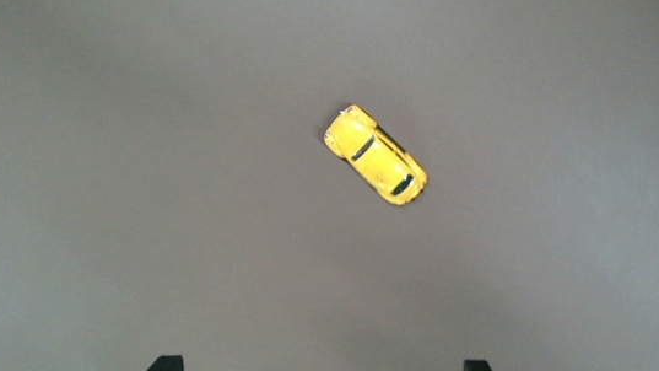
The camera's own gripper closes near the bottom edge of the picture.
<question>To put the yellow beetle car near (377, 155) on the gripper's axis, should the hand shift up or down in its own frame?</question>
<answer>Up.</answer>
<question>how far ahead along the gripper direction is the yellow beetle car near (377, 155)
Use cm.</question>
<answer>27.6 cm.</answer>
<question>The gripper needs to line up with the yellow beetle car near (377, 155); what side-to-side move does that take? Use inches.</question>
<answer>Right by 1.2 in.</answer>
